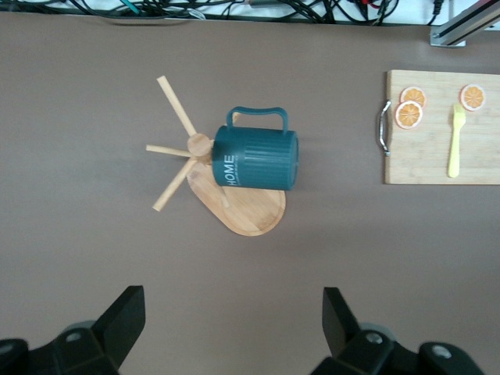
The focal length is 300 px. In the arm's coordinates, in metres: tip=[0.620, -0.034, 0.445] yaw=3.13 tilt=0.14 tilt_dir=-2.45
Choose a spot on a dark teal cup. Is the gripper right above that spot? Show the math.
Dark teal cup: pixel (257, 158)
Spot straight below the gripper: (223, 223)
Gap right in the image ≈ 0.039 m
Gap up in the image ≈ 0.100 m
Image right, in the arm's axes = (cos(yaw), sin(yaw)) = (cos(3.13), sin(3.13)) = (-1.000, 0.012)
Image up, in the arm's axes = (-sin(yaw), cos(yaw)) = (-0.012, -1.000)
Move = gap right * image right + gap up * image up = 0.039 * (-1.000, 0.012) + 0.100 * (-0.012, -1.000) = (-0.040, -0.100) m
New position = tip + move = (0.620, -0.034) + (-0.040, -0.100) = (0.580, -0.134) m
Length of the move = sqrt((-0.040)^2 + (-0.100)^2) = 0.108 m
Lined up (within 0.02 m)? 0.108 >= 0.02, so no
